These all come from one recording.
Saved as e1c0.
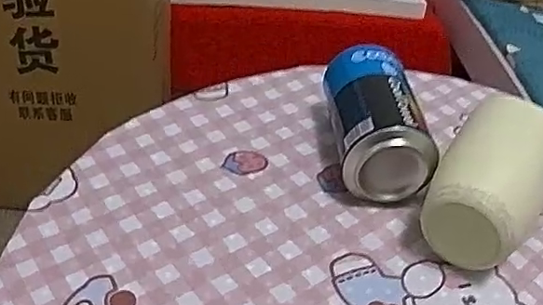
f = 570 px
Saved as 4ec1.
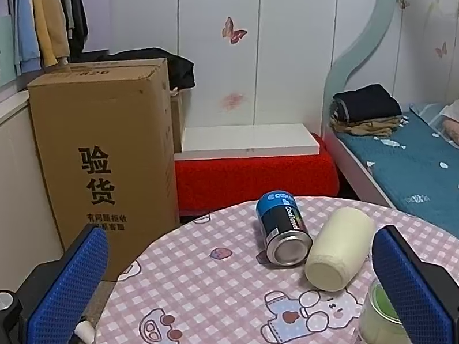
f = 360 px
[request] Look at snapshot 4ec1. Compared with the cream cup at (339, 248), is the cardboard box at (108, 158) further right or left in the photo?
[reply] left
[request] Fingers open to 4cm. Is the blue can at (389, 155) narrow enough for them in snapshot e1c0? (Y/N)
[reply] N
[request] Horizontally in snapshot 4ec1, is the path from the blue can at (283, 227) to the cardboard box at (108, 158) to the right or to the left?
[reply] left
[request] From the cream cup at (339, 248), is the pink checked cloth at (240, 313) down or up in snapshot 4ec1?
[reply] down
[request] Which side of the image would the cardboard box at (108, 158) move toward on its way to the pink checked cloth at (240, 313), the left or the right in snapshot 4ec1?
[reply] right
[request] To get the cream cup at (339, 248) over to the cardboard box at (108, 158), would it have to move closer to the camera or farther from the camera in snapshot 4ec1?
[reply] farther
